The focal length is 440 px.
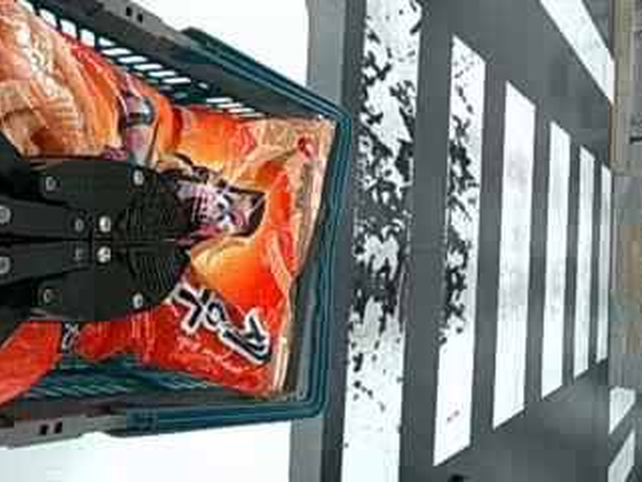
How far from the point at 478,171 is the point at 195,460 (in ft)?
8.01

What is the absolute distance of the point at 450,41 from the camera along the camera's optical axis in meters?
2.26

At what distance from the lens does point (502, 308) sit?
2.81 m

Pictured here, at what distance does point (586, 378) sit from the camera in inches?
174.80

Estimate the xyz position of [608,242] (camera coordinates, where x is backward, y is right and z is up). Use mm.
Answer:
(-5077, 3417, -12)

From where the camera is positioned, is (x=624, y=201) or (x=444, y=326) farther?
(x=624, y=201)

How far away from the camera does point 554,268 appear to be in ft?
11.77

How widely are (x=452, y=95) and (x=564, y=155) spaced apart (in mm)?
2053

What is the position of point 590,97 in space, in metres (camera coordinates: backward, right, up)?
(-4.366, 2.760, 1.470)

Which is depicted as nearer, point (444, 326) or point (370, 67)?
point (370, 67)

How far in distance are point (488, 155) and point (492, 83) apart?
456mm

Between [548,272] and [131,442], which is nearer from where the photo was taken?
[131,442]

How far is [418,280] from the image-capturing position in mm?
2069

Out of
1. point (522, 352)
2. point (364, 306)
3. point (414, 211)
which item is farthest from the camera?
point (522, 352)

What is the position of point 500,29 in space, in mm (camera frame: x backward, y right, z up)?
(-2732, 1145, 1352)

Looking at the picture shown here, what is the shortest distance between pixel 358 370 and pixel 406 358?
347 millimetres

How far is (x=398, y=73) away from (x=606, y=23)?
449.0cm

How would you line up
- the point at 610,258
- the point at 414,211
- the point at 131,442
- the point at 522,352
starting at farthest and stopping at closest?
the point at 610,258 > the point at 522,352 > the point at 414,211 > the point at 131,442

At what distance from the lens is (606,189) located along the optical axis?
498.2 cm

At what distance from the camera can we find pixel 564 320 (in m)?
3.83

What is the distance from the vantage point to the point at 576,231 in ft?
13.36

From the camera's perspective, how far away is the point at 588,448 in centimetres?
452.8

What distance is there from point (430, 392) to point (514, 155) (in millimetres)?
1722
